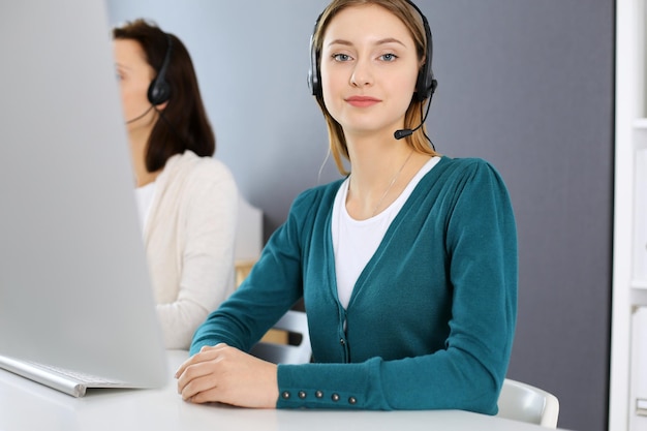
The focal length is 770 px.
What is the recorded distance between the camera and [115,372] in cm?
62

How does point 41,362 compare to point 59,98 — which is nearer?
point 59,98

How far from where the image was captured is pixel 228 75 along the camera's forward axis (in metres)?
3.41

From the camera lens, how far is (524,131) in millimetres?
2381

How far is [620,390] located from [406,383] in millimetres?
1423

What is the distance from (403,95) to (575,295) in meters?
1.27

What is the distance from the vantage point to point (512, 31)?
7.88 feet

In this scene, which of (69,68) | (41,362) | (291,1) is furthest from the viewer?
(291,1)

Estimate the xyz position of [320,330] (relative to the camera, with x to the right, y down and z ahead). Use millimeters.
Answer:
(-4, 188, 1258)

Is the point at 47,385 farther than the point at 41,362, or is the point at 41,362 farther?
the point at 47,385

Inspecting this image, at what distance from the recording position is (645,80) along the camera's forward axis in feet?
7.17

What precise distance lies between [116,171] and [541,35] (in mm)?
2053

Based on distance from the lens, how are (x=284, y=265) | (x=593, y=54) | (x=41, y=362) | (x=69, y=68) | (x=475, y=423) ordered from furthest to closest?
(x=593, y=54) > (x=284, y=265) > (x=475, y=423) > (x=41, y=362) > (x=69, y=68)

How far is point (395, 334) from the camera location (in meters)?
1.17

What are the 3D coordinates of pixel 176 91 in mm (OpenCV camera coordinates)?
(-385, -324, 2008)

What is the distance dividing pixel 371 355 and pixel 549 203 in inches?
51.5

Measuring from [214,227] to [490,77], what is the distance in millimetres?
1140

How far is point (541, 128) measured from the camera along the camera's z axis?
2.34 m

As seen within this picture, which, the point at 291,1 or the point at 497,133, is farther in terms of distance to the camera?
the point at 291,1

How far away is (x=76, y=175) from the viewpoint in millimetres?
522

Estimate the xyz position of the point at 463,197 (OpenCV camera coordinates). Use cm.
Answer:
(21, -3, 113)

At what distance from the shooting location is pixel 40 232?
56 cm

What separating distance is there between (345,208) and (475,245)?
0.32m
